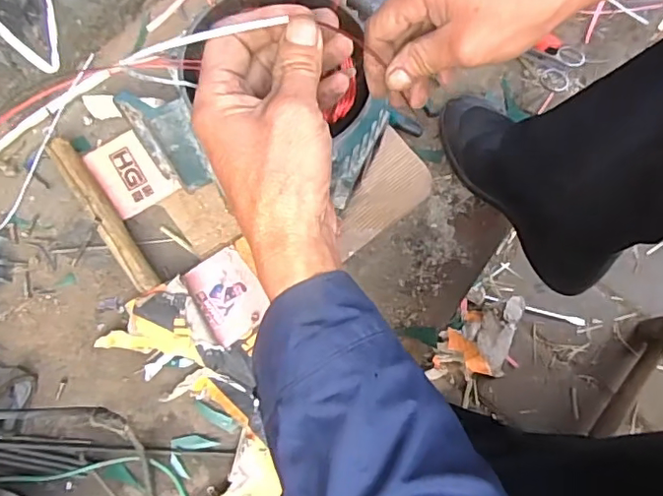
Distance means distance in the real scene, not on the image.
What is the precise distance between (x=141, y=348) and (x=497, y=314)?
484mm

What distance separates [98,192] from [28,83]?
0.15m

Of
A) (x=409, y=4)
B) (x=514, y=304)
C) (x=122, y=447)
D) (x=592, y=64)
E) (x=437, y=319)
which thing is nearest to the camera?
(x=409, y=4)

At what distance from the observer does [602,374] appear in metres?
0.78

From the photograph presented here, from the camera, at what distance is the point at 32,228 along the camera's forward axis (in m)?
0.62

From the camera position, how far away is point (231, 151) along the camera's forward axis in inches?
10.71

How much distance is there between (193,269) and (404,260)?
0.24m

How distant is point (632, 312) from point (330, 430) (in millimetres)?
706

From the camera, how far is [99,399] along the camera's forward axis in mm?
574

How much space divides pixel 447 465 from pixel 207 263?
0.41m

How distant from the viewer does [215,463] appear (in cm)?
56.9

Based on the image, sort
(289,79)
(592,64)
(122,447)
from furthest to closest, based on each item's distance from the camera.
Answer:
1. (592,64)
2. (122,447)
3. (289,79)

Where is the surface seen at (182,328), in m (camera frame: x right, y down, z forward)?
(-0.152, 0.082, 0.560)

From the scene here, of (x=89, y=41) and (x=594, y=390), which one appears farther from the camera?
(x=594, y=390)

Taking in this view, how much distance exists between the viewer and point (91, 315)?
1.960 feet

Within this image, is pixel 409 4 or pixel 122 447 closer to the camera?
pixel 409 4

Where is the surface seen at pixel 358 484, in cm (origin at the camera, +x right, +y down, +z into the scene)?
(1.2, 10.3, 23.8)

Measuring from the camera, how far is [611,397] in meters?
0.76

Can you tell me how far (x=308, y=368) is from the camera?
0.25m

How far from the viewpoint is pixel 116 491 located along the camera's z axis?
1.807 feet

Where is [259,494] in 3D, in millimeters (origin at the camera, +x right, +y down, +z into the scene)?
(-74, 254, 565)

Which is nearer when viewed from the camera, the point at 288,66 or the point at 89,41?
the point at 288,66

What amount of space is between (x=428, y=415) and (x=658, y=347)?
623mm
